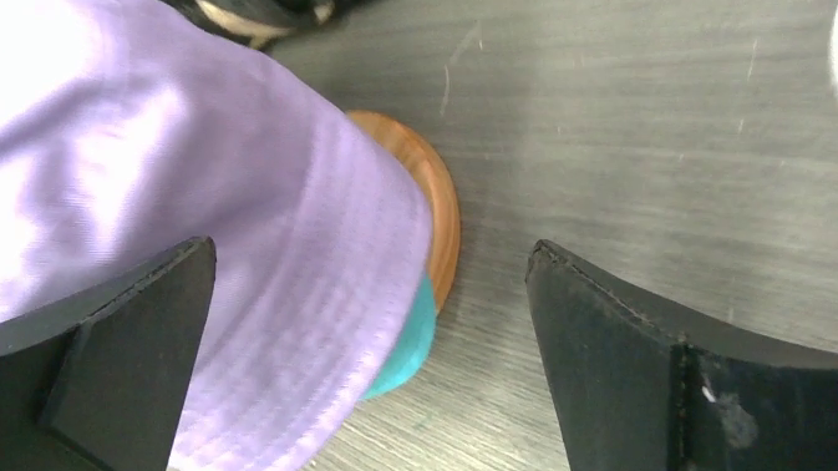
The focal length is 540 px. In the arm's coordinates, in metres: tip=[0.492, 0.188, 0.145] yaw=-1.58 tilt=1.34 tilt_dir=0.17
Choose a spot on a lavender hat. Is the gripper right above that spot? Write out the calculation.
Lavender hat: pixel (81, 135)
Where the gripper would land: (545, 312)
Offset right in the picture ≈ -0.038 m
Offset up in the picture ≈ 0.022 m
Picture right, in the arm's axes = (cos(yaw), sin(yaw)) = (cos(-1.58), sin(-1.58)) = (-0.009, -1.000)
Picture up, in the arm's axes = (-sin(yaw), cos(yaw)) = (1.000, -0.009)
Move = offset right · picture right + offset up · picture up = -0.038 · (-0.009, -1.000) + 0.022 · (1.000, -0.009) = (0.022, 0.038) m
New position = tip + move = (0.492, 0.188) + (0.022, 0.038) = (0.514, 0.226) m
Length of the move = √(0.022² + 0.038²) = 0.044 m
Lined up (within 0.02 m)? 0.044 ≥ 0.02, so no
